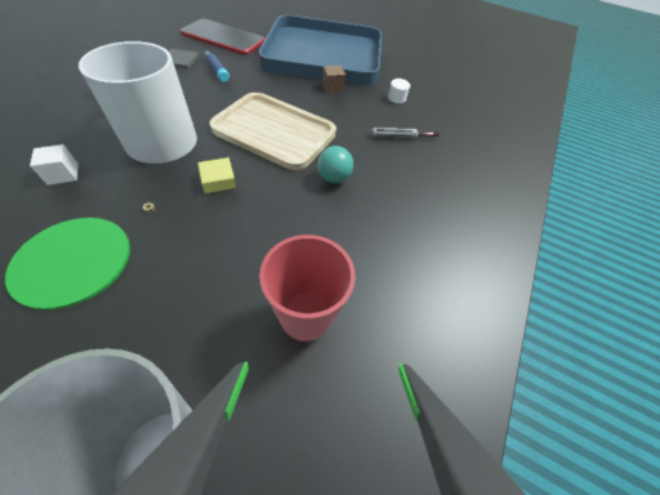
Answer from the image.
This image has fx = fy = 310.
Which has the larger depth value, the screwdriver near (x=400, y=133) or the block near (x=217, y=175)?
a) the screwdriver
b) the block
a
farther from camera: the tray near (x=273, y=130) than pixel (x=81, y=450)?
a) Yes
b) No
a
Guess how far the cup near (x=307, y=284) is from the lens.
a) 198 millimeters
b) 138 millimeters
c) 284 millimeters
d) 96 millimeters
c
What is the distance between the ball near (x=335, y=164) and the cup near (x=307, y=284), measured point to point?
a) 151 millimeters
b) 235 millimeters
a
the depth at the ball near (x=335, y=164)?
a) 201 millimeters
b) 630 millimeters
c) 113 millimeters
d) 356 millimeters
d
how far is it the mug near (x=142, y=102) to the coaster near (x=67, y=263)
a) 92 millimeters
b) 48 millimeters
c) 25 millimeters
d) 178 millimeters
d
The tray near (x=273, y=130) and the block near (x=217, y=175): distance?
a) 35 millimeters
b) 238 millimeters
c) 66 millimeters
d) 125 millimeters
d
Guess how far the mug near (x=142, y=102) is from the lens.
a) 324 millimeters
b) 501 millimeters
a
